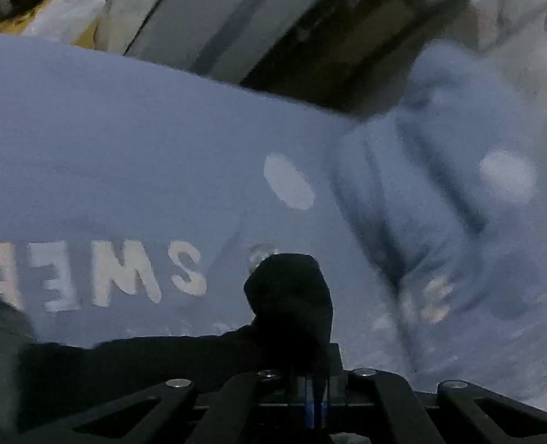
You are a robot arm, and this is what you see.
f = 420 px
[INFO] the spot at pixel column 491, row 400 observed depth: 0.08 meters
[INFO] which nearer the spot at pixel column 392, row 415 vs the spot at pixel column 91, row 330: the spot at pixel column 392, row 415
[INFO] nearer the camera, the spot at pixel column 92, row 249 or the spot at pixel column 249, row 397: the spot at pixel column 249, row 397
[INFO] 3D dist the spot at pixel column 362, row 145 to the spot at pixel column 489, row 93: 0.23 meters
